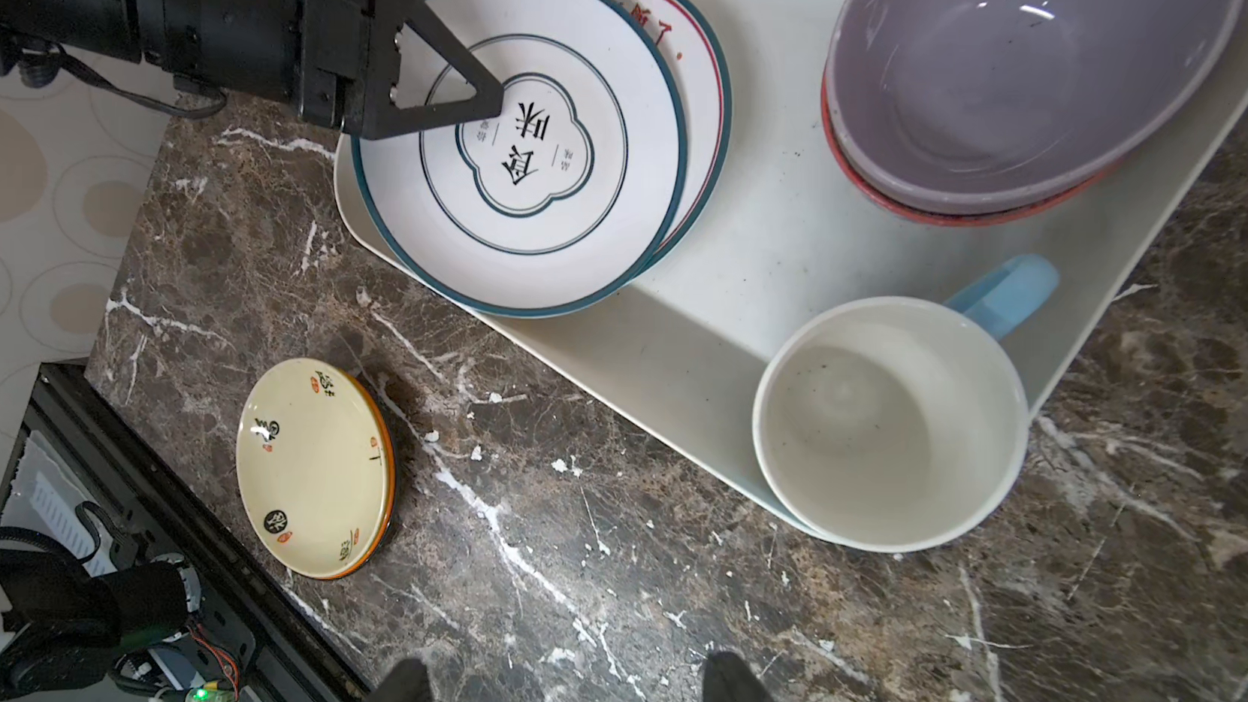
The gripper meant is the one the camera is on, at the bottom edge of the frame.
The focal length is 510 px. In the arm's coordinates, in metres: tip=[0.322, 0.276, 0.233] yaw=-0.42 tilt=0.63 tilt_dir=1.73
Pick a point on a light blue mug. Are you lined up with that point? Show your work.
Light blue mug: at (892, 410)
Spot straight below the gripper: (701, 504)
Gap right in the image ≈ 0.095 m
Gap up in the image ≈ 0.051 m
Image right, in the arm's axes = (cos(yaw), sin(yaw)) = (cos(-0.42), sin(-0.42)) = (0.913, -0.408)
Image up, in the arm's axes = (-sin(yaw), cos(yaw)) = (0.408, 0.913)
Move = gap right * image right + gap up * image up = 0.095 * (0.913, -0.408) + 0.051 * (0.408, 0.913) = (0.108, 0.008) m
New position = tip + move = (0.322, 0.276) + (0.108, 0.008) = (0.430, 0.284) m
Distance to move = sqrt(0.108^2 + 0.008^2) = 0.108 m
Lined up (within 0.02 m)? 0.108 >= 0.02, so no
